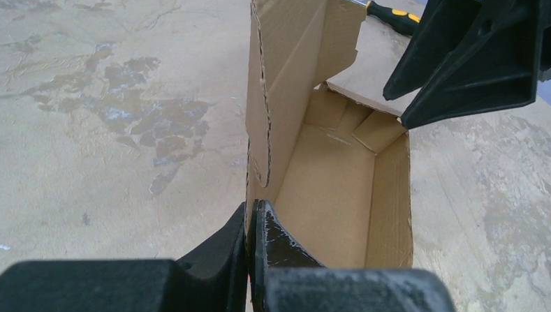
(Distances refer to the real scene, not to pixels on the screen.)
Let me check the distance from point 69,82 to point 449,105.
I get 34.8 centimeters.
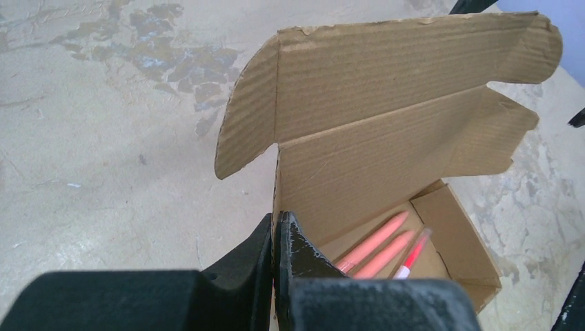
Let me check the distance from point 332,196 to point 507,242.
I get 26.9 centimeters.
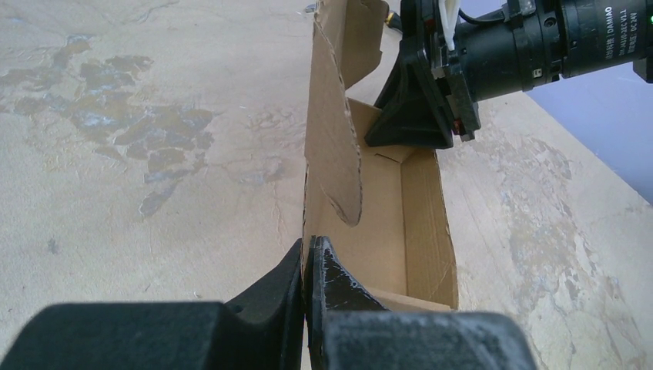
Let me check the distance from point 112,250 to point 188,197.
I get 6.1 centimeters.
